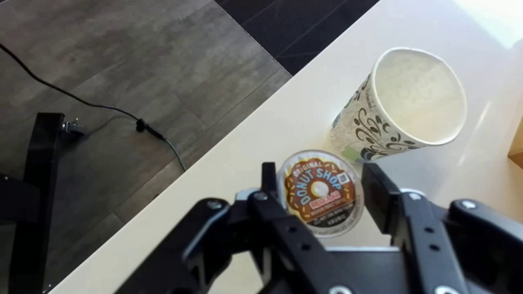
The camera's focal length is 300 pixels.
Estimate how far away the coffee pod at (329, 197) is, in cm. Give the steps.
Actual size ≈ 5.0 cm
Endpoints: (287, 159), (356, 222)
Size in the image = √((356 - 287)² + (222 - 159)²) = 93 px
Distance = focal length · actual size / size in the image = 300 · 5.0 / 93 = 16.1 cm
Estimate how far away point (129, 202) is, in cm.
107.8
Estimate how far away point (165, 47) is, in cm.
127.1
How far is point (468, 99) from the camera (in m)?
0.40
